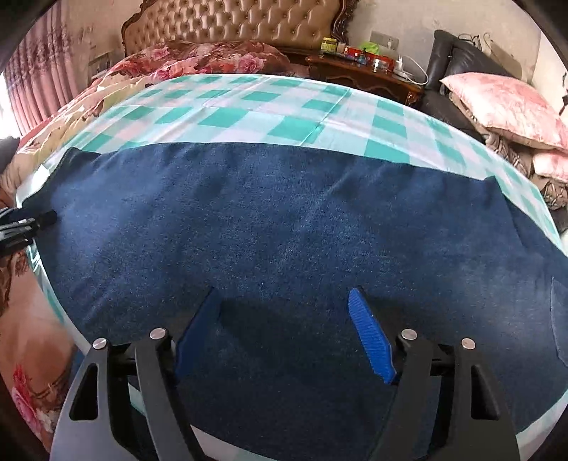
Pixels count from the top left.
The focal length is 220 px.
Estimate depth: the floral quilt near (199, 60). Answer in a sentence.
The floral quilt near (199, 60) lies at roughly 66 cm from the camera.
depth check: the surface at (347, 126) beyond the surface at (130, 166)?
yes
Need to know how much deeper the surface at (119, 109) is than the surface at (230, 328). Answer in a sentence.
The extra depth of the surface at (119, 109) over the surface at (230, 328) is 24 cm.
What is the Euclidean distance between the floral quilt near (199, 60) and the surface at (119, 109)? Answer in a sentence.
distance from the floral quilt near (199, 60) to the surface at (119, 109) is roughly 55 cm
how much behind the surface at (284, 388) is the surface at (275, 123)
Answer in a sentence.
The difference in camera distance, the surface at (275, 123) minus the surface at (284, 388), is 17 cm.
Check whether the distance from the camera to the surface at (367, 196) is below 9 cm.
no
